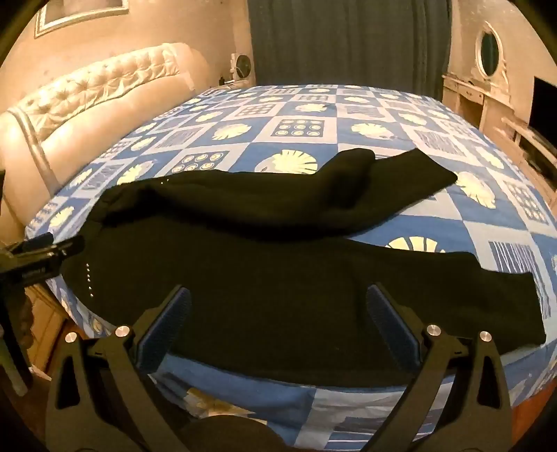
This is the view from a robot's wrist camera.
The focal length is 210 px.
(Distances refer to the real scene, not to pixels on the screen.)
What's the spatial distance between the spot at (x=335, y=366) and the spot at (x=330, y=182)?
22.5 centimetres

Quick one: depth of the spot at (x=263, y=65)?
235.4 centimetres

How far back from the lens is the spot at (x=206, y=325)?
19.4 centimetres

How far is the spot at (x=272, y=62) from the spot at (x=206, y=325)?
310.9 centimetres

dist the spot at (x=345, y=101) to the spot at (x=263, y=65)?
227.8 centimetres

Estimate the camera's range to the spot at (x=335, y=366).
15.4 centimetres

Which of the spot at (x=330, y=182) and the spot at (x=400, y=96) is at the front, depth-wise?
The spot at (x=330, y=182)

